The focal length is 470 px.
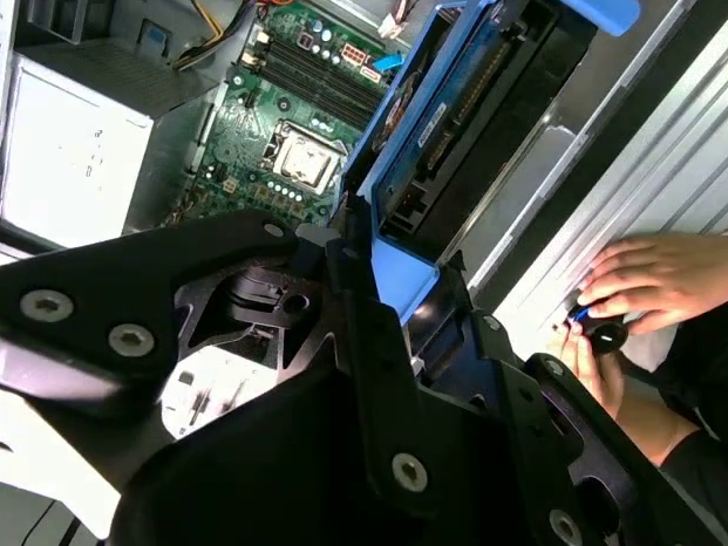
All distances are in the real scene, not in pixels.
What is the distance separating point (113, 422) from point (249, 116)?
0.395 meters

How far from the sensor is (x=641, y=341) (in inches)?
34.16

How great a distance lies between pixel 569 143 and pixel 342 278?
240 mm

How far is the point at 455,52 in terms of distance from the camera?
140 mm

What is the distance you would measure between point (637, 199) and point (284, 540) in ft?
1.716

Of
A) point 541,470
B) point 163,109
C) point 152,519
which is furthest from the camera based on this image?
point 163,109

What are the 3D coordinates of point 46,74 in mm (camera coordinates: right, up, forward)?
(-185, 116, 268)

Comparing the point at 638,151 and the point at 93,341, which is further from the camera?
the point at 638,151

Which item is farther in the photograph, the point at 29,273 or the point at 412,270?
the point at 412,270

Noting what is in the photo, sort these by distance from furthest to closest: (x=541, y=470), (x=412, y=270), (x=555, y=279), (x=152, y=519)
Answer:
(x=555, y=279)
(x=412, y=270)
(x=541, y=470)
(x=152, y=519)

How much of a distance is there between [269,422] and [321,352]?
27mm

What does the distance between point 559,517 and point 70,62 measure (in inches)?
13.76

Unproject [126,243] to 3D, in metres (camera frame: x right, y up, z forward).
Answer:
(-0.043, 0.005, 0.083)

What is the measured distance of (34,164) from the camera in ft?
0.966

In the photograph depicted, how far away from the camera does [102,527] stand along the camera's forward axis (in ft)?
0.205

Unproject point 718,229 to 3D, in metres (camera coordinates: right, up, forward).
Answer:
(0.379, 0.047, 0.491)

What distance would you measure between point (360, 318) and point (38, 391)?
0.052m

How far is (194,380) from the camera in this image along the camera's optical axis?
0.585m

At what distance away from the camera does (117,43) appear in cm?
37.0

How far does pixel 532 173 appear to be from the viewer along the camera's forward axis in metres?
0.339

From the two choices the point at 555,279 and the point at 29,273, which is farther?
the point at 555,279

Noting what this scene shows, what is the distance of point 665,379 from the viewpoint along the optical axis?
2.918ft

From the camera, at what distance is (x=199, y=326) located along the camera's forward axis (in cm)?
10.0
